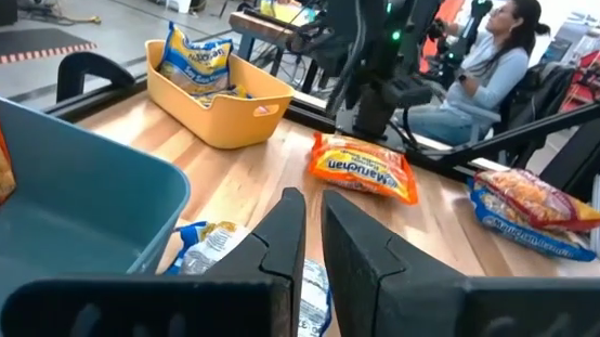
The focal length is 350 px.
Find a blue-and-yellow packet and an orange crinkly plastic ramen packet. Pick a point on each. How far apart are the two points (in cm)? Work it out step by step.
Blue-and-yellow packet: pixel (194, 66), depth ~ 51.2 cm
Orange crinkly plastic ramen packet: pixel (359, 165), depth ~ 43.4 cm
Difference across the image ~ 26.4 cm
Depth difference = 51.2 - 43.4 = 7.8 cm
Total distance = sqrt(difference across the image**2 + depth difference**2) = sqrt(26.4**2 + 7.8**2) = 27.5 cm
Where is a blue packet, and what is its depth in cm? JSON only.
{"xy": [556, 244], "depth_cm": 44.8}
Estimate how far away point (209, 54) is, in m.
0.53
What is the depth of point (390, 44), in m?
0.41
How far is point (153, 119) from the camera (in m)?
0.47
